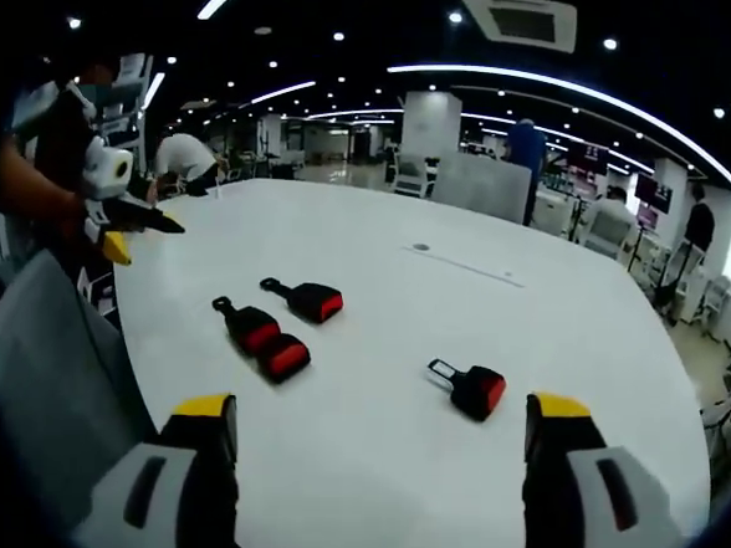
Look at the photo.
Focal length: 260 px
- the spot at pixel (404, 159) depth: 306.9 cm
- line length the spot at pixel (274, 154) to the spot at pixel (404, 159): 367.7 cm
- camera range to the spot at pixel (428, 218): 87.2 cm
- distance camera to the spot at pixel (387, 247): 59.5 cm
